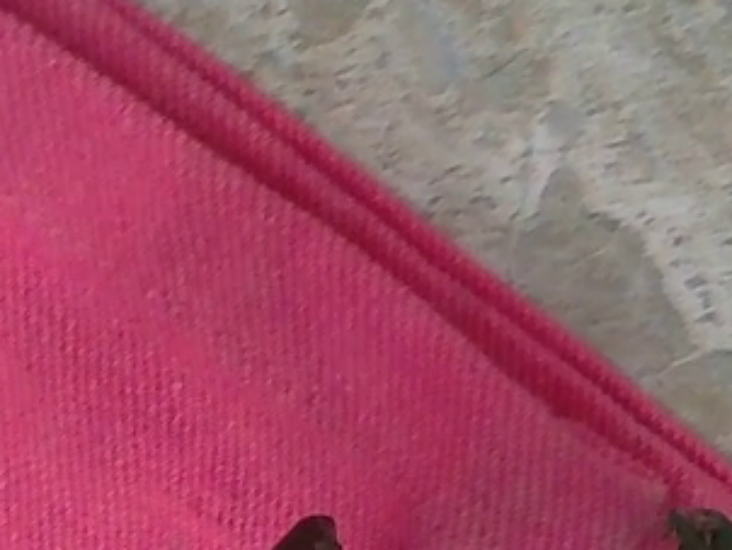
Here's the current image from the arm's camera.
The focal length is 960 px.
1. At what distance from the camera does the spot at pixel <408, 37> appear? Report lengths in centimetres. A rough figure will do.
10 centimetres
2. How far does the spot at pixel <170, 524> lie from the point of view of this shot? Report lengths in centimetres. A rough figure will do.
12 centimetres
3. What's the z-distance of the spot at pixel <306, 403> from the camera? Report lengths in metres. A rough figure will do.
0.11 metres
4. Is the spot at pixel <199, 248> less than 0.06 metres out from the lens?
no
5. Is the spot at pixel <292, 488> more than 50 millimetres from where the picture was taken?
yes
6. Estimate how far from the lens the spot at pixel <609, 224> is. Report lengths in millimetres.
100 millimetres
